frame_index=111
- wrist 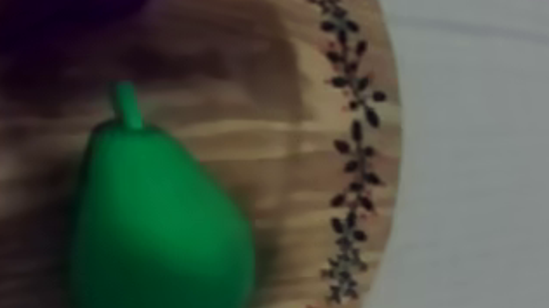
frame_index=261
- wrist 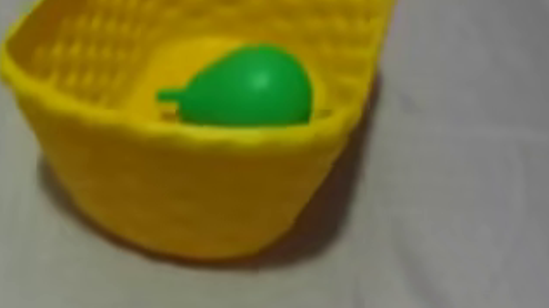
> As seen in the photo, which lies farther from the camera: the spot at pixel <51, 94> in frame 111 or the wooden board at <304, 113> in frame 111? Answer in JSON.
{"result": "wooden board at <304, 113> in frame 111"}
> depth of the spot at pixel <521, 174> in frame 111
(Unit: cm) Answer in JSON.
{"result_cm": 33.9}
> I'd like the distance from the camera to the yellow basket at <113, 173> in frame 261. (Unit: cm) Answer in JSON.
{"result_cm": 30.2}
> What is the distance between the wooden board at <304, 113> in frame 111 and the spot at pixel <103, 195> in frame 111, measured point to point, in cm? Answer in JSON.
{"result_cm": 9.9}
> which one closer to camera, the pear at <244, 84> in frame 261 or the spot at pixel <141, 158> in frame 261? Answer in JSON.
{"result": "spot at pixel <141, 158> in frame 261"}
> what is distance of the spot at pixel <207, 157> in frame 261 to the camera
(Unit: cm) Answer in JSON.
{"result_cm": 28.0}
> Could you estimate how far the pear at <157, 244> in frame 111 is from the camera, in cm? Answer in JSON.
{"result_cm": 19.9}
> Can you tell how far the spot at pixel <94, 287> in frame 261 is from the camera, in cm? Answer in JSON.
{"result_cm": 33.8}
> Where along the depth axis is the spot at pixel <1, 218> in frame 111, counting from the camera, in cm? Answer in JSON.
{"result_cm": 22.6}
